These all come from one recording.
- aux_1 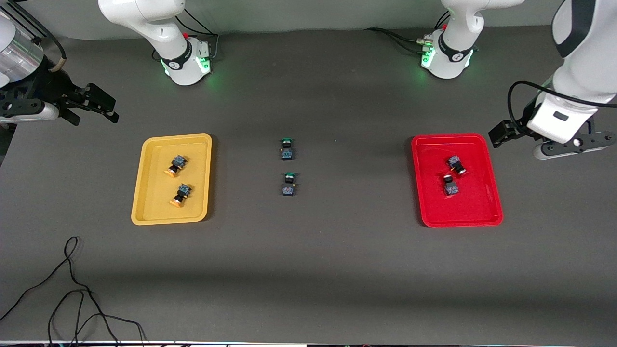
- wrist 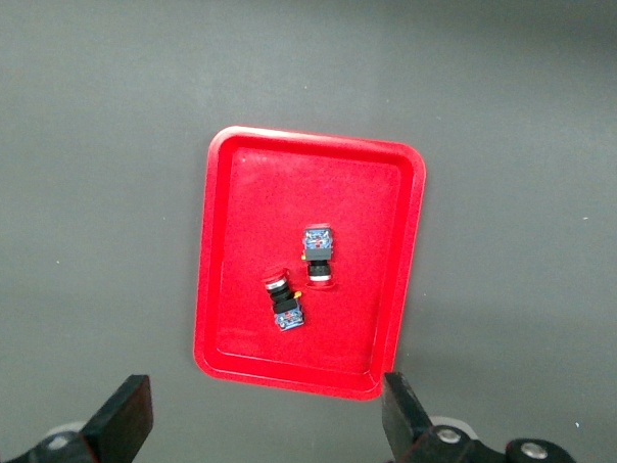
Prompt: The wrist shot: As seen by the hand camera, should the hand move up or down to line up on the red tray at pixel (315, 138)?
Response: Up

